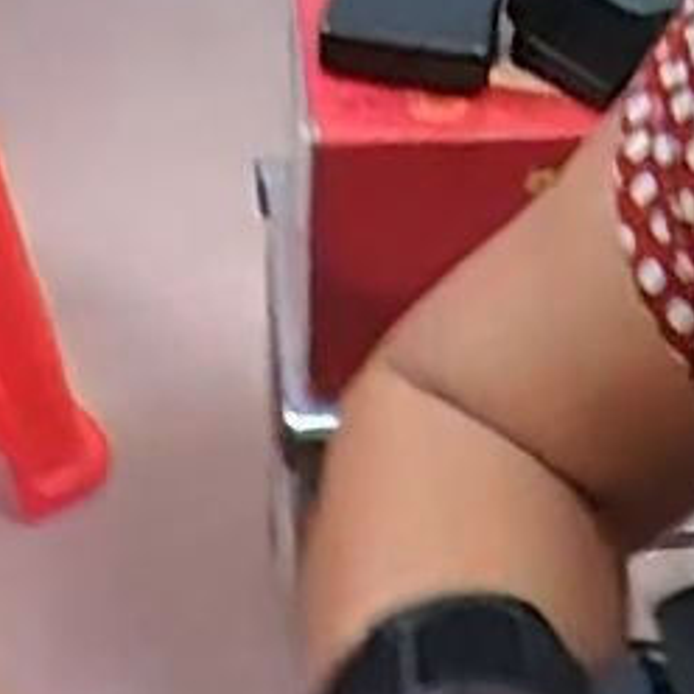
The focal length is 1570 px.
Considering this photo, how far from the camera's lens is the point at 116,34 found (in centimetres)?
177.4

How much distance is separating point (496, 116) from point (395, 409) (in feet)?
1.037

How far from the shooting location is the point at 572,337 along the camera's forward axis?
321 mm

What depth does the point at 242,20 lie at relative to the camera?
1912mm

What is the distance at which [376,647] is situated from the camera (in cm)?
28.5

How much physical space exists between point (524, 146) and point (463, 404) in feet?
1.012

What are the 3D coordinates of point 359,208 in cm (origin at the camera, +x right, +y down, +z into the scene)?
(0.5, -5.6, 63.7)

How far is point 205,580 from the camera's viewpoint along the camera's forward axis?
116.2cm

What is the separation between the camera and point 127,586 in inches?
44.31

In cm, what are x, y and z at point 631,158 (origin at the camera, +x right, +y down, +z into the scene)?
(5.2, -3.5, 29.8)

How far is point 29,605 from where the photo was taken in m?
1.080

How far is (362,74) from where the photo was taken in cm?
63.8

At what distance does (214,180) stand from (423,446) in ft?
5.403

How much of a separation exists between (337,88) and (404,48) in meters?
0.032

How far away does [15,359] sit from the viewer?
3.194 feet

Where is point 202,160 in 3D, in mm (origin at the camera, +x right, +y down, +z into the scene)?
(-178, -228, 1927)

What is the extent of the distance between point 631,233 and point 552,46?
37.1 cm
